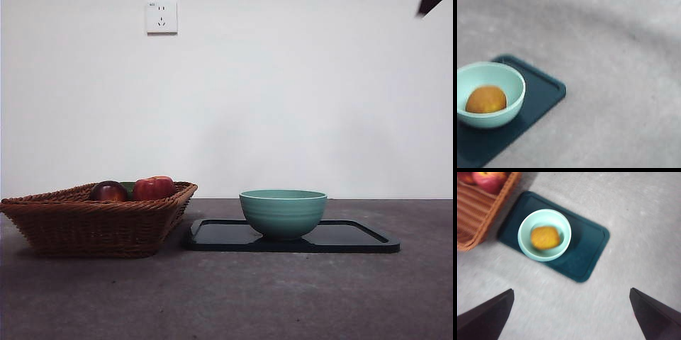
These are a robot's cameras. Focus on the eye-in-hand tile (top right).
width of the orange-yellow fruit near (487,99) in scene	6cm
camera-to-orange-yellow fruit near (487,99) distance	53cm
